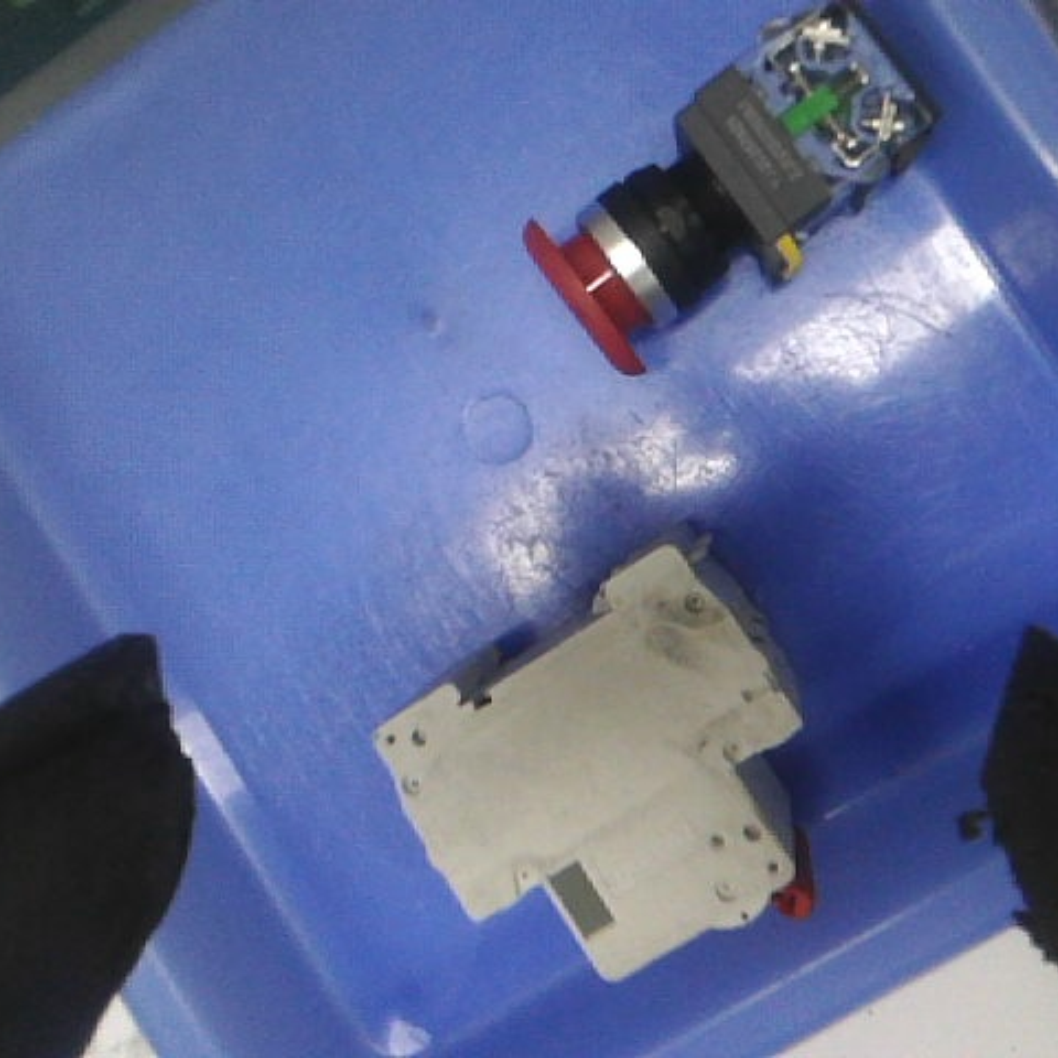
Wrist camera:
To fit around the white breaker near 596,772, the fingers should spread 0.08 m.
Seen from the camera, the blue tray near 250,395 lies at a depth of 0.25 m.
